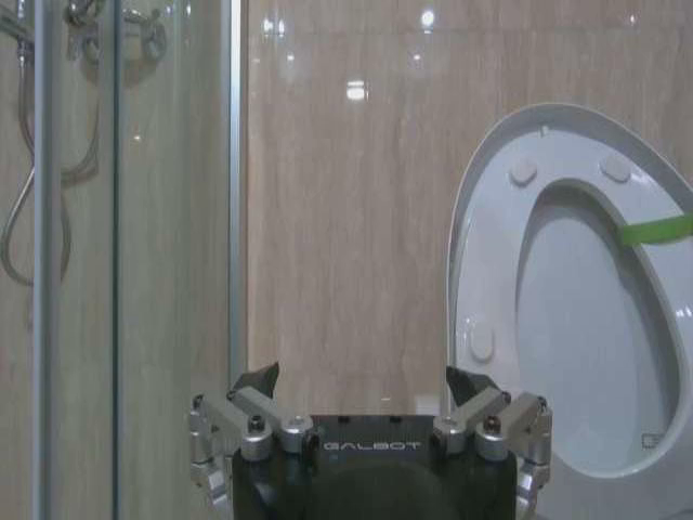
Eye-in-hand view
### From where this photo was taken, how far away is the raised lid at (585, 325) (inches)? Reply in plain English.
From the lens, the raised lid at (585, 325) is about 19.8 in away.

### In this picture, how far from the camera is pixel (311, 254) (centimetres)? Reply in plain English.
The distance between the lens and pixel (311, 254) is 78.9 cm.

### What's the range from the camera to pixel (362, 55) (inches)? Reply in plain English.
The distance from the camera to pixel (362, 55) is 30.7 in.

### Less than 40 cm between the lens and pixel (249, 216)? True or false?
False.

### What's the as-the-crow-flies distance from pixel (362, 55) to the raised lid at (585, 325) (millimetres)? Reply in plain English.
Pixel (362, 55) and the raised lid at (585, 325) sit about 586 mm from each other.

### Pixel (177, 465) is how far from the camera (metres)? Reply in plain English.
Along the camera's viewing axis, pixel (177, 465) is 0.597 m out.

